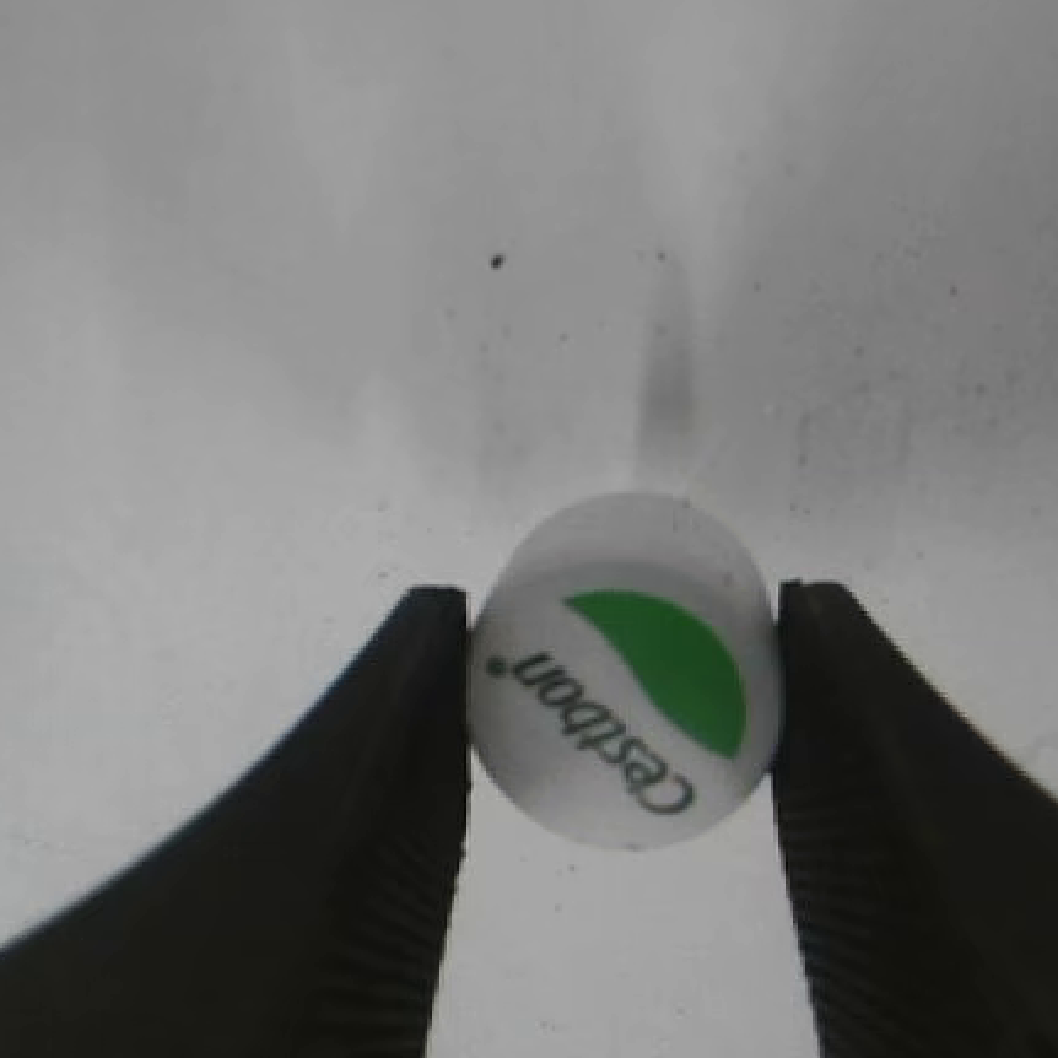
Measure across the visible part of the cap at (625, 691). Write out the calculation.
Physical span ~ 3.4 cm
Opposite edges: (618, 847), (634, 494)
Apparent span = sqrt((634 - 618)**2 + (847 - 494)**2) = 353 px
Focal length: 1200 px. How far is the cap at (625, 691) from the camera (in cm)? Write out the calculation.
Depth = focal length * physical span / apparent span = 1200 * 3.4 / 353 = 11.6 cm
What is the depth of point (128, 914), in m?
0.068
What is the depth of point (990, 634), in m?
0.151
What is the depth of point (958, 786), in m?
0.082
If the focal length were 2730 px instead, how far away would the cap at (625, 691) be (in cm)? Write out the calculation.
Depth = focal length * physical span / apparent span = 2730 * 3.4 / 353 = 26.3 cm
